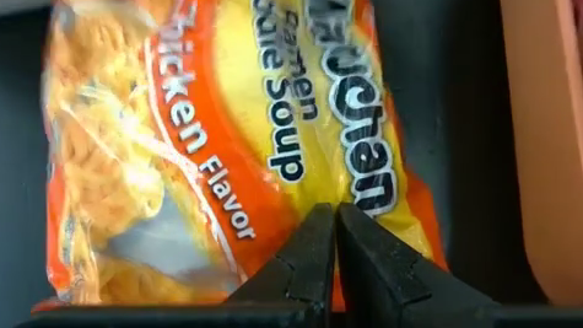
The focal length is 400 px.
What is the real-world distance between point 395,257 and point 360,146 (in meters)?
0.035

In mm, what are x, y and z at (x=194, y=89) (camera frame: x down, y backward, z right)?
(-18, -96, -23)

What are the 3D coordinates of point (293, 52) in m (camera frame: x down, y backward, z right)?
(-0.029, -0.103, 0.001)

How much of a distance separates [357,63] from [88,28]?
7.1 cm

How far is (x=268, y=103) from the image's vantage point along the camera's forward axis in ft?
0.316

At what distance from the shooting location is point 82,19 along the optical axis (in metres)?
0.105

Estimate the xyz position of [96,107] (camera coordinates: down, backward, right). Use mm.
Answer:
(-14, -98, -48)

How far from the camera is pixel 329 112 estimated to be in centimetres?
10.1

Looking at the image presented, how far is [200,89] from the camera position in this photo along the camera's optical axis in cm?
9.6

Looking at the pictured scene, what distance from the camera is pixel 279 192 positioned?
0.313ft

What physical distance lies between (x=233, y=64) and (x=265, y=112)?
0.015 m

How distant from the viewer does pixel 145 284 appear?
9.9 centimetres

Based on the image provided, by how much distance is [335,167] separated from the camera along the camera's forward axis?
10.0cm

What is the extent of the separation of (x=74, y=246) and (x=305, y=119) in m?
0.065

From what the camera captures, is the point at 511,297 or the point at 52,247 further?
the point at 511,297

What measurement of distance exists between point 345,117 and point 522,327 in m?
0.072

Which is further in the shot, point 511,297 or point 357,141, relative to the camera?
point 511,297

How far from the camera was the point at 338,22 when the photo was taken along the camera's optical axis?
108mm

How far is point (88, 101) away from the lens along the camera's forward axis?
0.099 m
